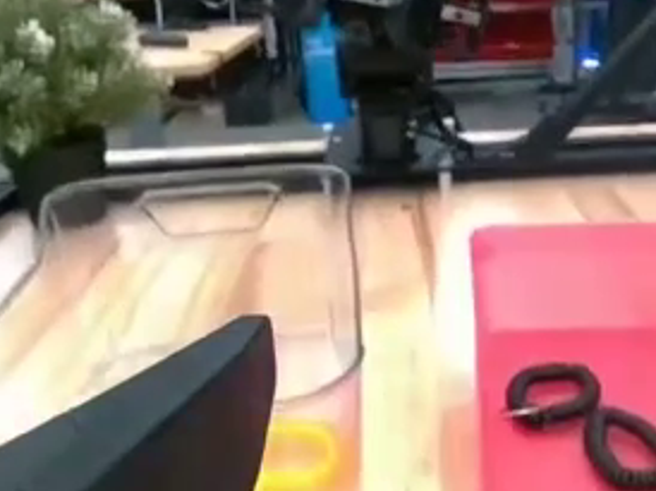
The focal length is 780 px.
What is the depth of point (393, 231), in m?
0.657
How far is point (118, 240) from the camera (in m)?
0.637
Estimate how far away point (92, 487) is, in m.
0.062
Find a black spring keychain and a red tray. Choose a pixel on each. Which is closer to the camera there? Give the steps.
Black spring keychain: at (535, 415), depth: about 39.2 cm
Red tray: at (618, 298), depth: about 48.3 cm
Comparison: 39.2 < 48.3
Answer: black spring keychain
